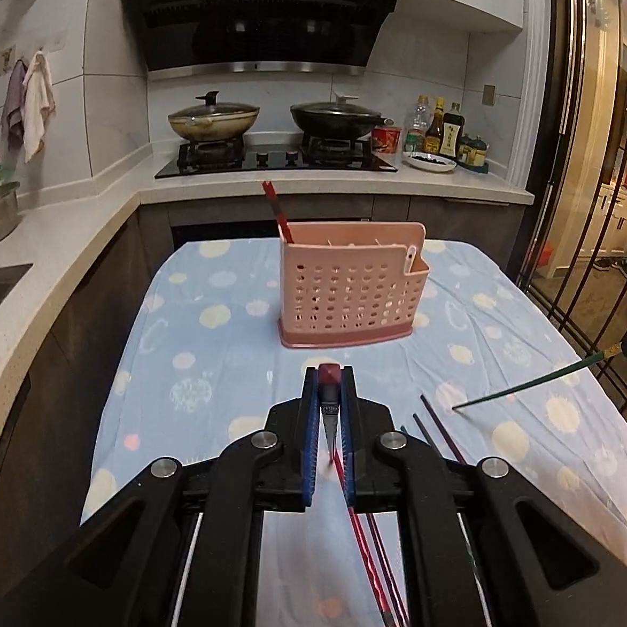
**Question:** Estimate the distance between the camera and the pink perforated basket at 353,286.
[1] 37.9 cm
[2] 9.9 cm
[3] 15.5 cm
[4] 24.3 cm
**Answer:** [1] 37.9 cm

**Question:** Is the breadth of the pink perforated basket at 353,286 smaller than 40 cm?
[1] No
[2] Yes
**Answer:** [2] Yes

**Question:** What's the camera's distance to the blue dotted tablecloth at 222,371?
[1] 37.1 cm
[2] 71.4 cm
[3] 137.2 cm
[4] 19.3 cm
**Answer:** [1] 37.1 cm

